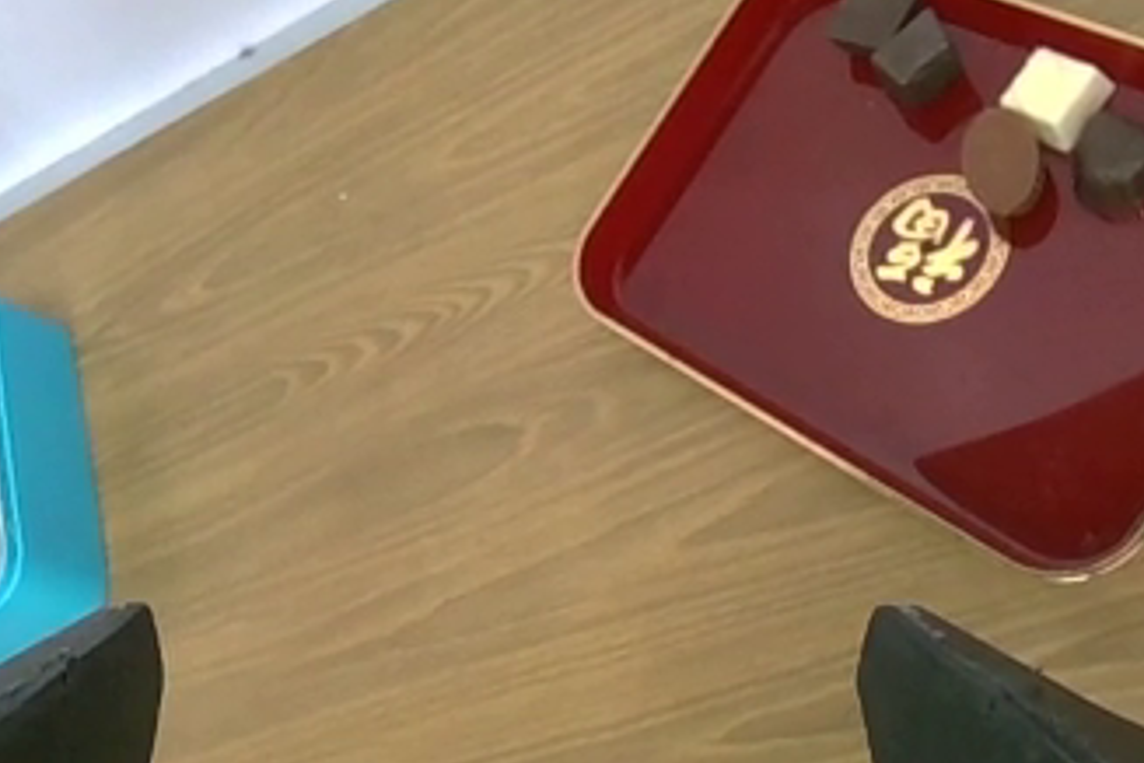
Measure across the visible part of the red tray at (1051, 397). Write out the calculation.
Actual size ≈ 15.1 cm
Opposite edges: (831, 460), (1100, 29)
Apparent size = √((1100 - 831)² + (460 - 29)²) = 508 px
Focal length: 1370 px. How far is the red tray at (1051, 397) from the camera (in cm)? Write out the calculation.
Distance = focal length × actual size / apparent size = 1370 × 15.1 / 508 = 40.7 cm
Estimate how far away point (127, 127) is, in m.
0.696
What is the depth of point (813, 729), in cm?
40.9
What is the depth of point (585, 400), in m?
0.496
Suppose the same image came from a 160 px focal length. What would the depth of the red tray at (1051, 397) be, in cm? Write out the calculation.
Distance = focal length × actual size / apparent size = 160 × 15.1 / 508 = 4.8 cm
